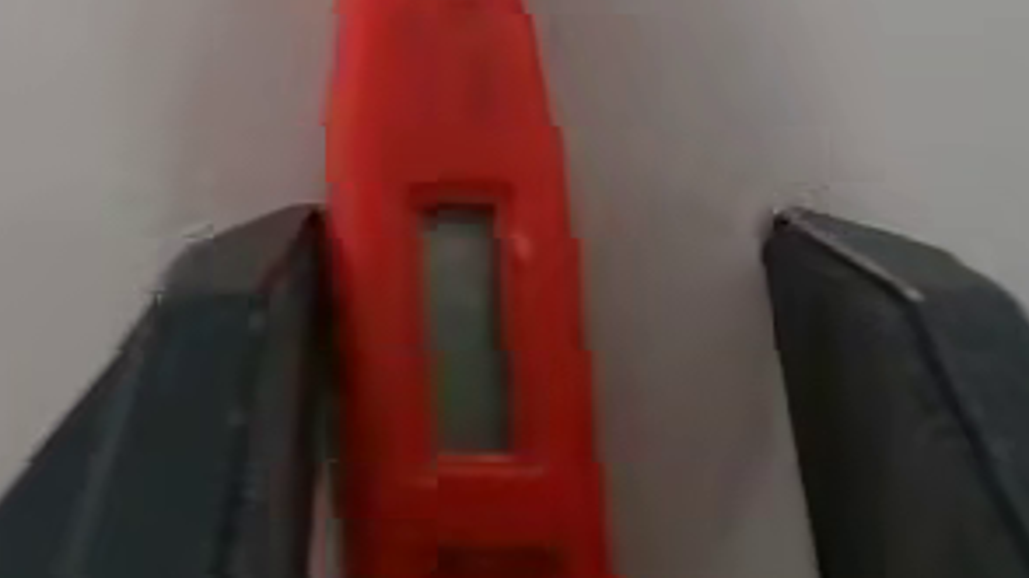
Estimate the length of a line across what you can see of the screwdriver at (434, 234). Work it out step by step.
True span ≈ 1.6 cm
Edge pixels: (329, 242), (570, 225)
Span in the image = √((570 − 329)² + (242 − 225)²) = 242 px
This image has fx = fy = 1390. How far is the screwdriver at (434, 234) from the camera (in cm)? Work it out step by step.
Depth = focal length × true span / span in the image = 1390 × 1.6 / 242 = 9.2 cm
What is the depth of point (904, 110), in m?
0.11
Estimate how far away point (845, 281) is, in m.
0.09
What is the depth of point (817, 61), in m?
0.11
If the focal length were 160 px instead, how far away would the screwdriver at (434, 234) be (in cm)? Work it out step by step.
Depth = focal length × true span / span in the image = 160 × 1.6 / 242 = 1.1 cm
